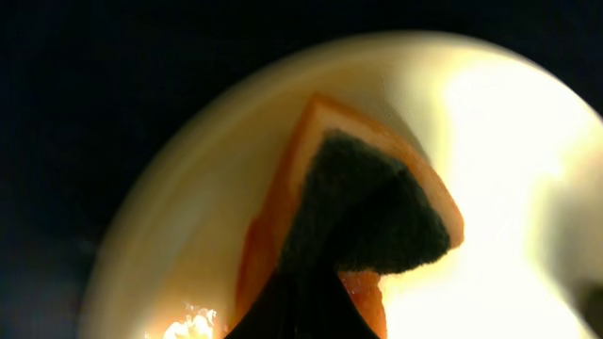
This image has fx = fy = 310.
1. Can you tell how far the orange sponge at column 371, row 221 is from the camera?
In camera coordinates, the orange sponge at column 371, row 221 has a depth of 106 millimeters.
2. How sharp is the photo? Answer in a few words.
Blurry and out of focus
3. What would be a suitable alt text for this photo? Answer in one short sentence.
A dark gripper reaches over an orange and dark green object on a pale round dish.
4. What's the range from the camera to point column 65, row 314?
The picture puts point column 65, row 314 at a depth of 92 millimeters.
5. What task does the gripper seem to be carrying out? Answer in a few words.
Possibly wiping a plate
